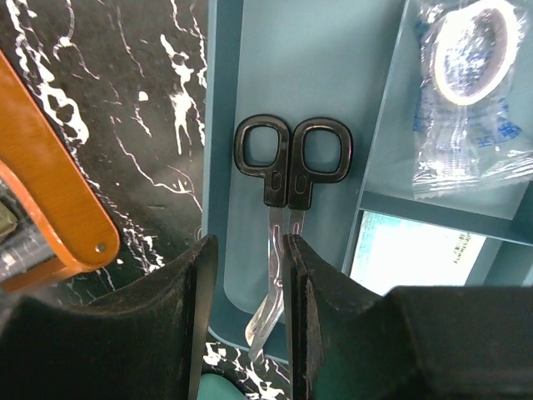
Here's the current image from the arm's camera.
Along the line the hand is pointing, how far ahead of the fingertips does the scissors at pixel 289,179 lie? Give it in meters. Just the number.
0.038
Gripper needs to go left or right to reach the scissors at pixel 289,179?
right
